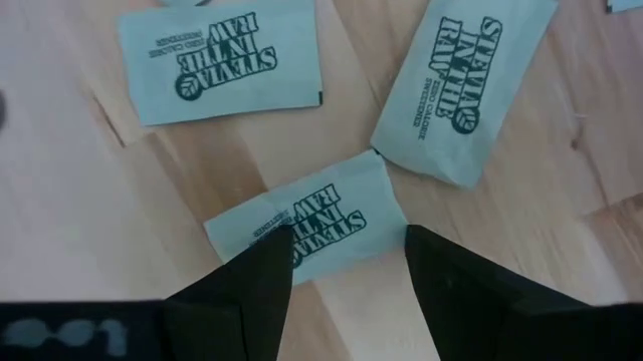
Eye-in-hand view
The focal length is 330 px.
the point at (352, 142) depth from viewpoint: 0.11 m
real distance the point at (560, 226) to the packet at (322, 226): 0.08 m
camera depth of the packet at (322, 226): 0.11 m
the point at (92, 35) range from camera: 0.10 m
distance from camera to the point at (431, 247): 0.09 m
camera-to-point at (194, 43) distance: 0.10 m
